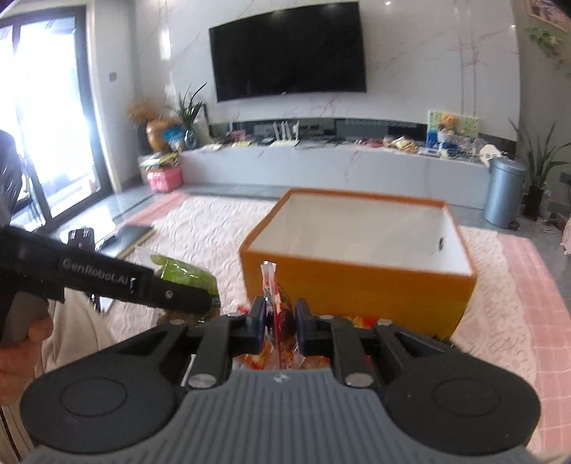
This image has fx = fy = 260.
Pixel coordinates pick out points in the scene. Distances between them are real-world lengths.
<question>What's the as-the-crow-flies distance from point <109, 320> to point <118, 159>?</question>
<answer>Approximately 2.73m.</answer>
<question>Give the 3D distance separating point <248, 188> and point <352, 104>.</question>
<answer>approx 1.03m</answer>
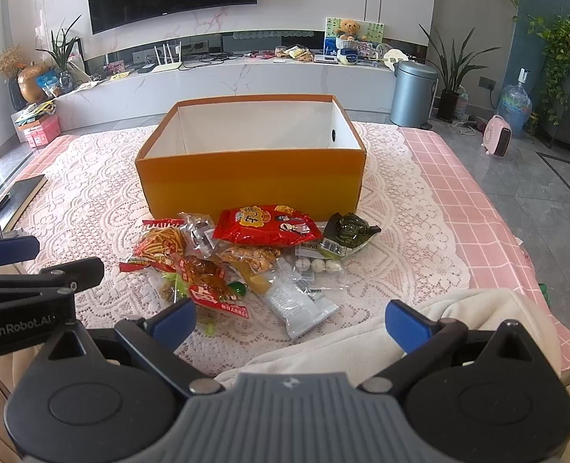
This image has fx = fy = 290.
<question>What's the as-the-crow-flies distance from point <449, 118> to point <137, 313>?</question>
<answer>Approximately 2.20m.</answer>
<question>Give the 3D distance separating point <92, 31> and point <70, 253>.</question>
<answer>approx 2.10m</answer>
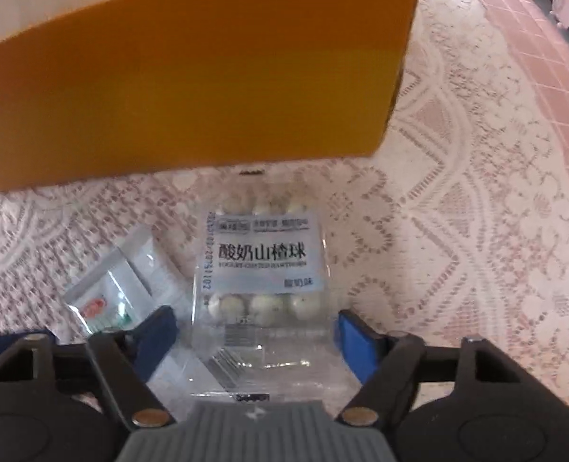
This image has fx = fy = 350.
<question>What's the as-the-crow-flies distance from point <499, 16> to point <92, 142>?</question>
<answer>Approximately 0.41m.</answer>
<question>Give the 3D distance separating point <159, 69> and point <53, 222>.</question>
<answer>approx 0.13m</answer>
